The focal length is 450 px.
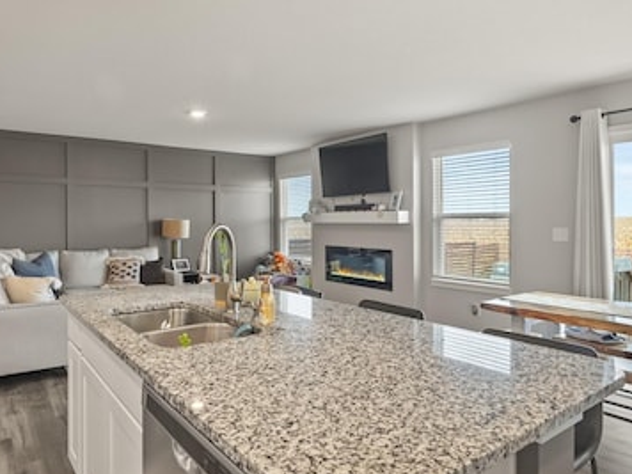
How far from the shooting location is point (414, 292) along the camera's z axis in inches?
204

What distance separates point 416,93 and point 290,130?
1.86 meters

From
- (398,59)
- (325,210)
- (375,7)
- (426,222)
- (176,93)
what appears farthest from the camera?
(325,210)

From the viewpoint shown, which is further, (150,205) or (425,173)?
(150,205)

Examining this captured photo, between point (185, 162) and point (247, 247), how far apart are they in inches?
66.9

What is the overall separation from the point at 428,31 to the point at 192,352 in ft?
7.28

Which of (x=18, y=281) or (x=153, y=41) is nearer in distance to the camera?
(x=153, y=41)

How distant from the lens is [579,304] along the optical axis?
3.11 meters

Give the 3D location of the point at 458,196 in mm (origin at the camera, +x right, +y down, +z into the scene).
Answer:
(1474, -443, 4926)

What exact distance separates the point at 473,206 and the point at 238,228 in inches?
146

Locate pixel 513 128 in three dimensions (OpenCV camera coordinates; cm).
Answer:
(180, -102, 436)

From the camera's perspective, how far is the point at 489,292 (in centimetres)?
463

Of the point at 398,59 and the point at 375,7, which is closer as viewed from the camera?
the point at 375,7

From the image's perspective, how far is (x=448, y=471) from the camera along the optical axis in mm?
780

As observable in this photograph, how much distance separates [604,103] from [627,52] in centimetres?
80

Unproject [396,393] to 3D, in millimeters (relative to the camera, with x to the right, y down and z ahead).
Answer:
(185, 371, 1113)

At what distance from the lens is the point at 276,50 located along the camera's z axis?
2.81 meters

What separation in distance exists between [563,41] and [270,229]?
17.6ft

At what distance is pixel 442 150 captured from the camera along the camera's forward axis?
4.97 meters

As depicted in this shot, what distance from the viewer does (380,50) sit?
288 cm

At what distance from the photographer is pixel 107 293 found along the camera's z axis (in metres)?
2.38

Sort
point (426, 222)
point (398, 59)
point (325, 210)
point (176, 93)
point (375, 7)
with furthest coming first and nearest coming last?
point (325, 210)
point (426, 222)
point (176, 93)
point (398, 59)
point (375, 7)

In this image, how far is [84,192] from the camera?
571 centimetres
